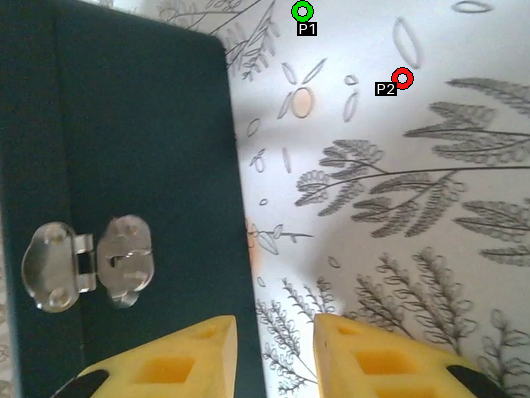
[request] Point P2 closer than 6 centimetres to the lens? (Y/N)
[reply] N
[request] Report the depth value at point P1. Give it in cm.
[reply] 10.1 centimetres
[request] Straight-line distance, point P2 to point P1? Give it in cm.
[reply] 4.2 centimetres
